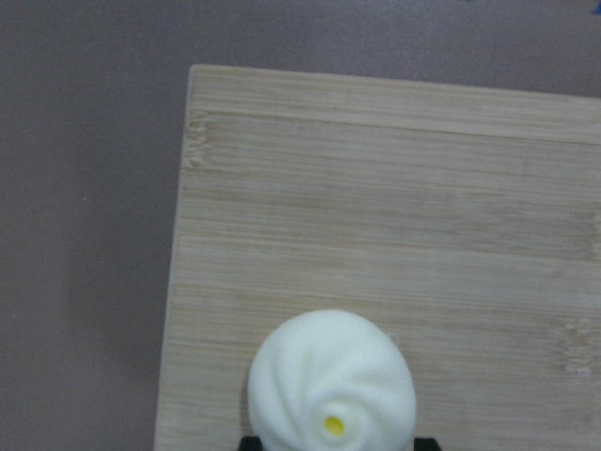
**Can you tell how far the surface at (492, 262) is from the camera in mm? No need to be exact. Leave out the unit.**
169

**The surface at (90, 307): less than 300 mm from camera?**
Yes.

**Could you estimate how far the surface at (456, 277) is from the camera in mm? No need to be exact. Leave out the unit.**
168

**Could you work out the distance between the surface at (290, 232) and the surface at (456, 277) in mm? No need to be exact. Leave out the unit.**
67

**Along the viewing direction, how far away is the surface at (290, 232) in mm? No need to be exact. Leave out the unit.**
167

